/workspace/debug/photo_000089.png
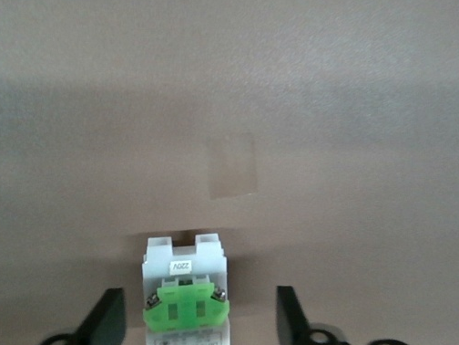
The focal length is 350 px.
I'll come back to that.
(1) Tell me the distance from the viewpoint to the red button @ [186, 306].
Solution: About 153 mm.
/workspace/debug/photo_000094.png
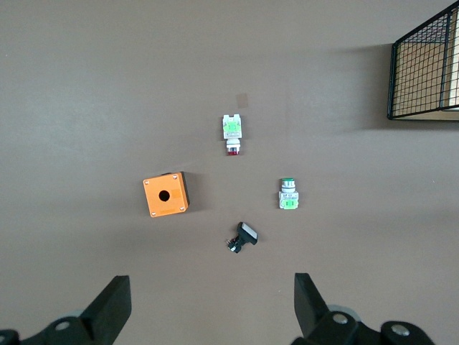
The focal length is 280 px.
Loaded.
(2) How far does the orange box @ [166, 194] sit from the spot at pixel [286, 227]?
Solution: About 271 mm.
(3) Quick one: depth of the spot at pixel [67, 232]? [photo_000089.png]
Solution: About 162 mm.
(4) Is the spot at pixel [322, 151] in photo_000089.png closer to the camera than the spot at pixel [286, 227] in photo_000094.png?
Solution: Yep.
